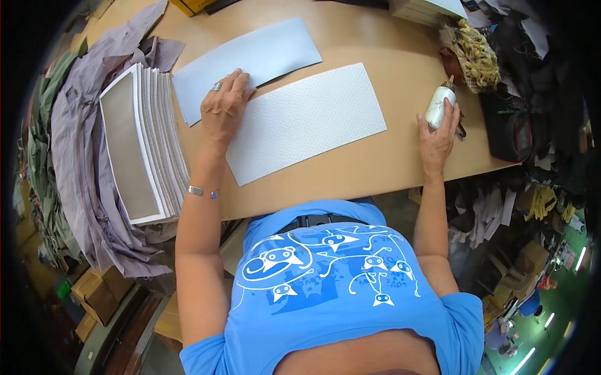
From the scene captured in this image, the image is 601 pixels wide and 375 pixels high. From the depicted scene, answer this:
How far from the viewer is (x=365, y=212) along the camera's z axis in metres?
0.340

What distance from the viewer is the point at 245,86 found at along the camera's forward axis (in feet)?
0.768

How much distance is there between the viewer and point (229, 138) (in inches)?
10.24

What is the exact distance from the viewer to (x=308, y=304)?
0.168m

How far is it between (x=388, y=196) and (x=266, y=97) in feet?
3.675

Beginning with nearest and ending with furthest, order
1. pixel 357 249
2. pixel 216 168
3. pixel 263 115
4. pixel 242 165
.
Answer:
1. pixel 357 249
2. pixel 216 168
3. pixel 263 115
4. pixel 242 165

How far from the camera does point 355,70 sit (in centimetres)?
26.9

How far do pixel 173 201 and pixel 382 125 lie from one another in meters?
0.391

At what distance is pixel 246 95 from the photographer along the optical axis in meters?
0.260

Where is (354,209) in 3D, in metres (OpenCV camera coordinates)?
(0.081, 0.022, 0.326)

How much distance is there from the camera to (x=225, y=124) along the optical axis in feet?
0.783

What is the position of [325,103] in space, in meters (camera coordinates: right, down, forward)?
(0.029, -0.155, 0.290)

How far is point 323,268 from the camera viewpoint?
193mm

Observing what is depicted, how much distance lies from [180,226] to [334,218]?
0.801ft

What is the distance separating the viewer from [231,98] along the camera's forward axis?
0.731 feet

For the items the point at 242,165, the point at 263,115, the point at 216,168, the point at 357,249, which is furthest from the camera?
the point at 242,165

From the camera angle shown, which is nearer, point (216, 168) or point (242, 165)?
point (216, 168)

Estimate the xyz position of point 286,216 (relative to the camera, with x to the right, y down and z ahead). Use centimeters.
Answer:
(-3.6, 3.4, 31.4)

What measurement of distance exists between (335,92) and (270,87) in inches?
4.25

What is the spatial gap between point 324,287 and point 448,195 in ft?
2.915

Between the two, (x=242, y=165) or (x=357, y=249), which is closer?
(x=357, y=249)

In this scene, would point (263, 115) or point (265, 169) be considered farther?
point (265, 169)

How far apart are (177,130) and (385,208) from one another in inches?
48.62
